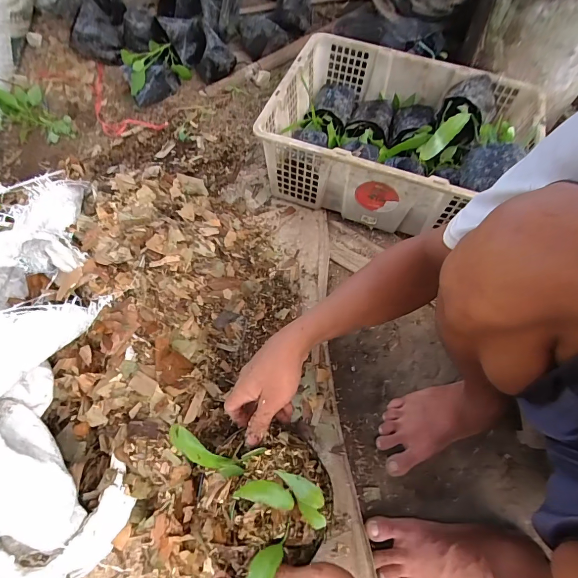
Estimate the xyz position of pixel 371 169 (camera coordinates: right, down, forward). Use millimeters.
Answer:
(132, -192, 566)

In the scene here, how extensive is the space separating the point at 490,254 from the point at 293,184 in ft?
1.608

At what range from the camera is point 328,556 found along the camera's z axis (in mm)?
483

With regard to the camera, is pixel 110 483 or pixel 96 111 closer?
pixel 110 483

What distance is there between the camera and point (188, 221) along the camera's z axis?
0.662 m

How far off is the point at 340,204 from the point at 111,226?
41.1cm

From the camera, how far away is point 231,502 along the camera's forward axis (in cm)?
38.9

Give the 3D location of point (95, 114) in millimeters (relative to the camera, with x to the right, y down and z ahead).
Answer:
(-461, -416, 841)

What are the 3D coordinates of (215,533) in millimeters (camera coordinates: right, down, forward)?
(-82, 271, 392)

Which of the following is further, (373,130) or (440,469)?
(373,130)

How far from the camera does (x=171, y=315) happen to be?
0.591 m

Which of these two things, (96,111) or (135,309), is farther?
(96,111)

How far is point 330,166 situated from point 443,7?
1.542 ft

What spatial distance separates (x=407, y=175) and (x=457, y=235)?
23.0cm

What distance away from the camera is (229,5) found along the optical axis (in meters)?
0.880

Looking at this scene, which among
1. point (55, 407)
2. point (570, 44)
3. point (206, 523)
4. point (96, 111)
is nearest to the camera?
point (206, 523)

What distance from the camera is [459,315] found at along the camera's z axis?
27.1 cm

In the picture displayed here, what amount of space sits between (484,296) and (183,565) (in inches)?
20.26

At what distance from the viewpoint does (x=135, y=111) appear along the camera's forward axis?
848 mm

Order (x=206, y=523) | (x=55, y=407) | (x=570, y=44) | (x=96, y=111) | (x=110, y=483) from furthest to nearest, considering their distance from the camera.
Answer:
1. (x=96, y=111)
2. (x=570, y=44)
3. (x=55, y=407)
4. (x=110, y=483)
5. (x=206, y=523)

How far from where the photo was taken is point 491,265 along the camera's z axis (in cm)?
23.2

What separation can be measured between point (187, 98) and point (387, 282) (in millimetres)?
725

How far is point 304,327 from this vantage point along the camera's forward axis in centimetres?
41.5
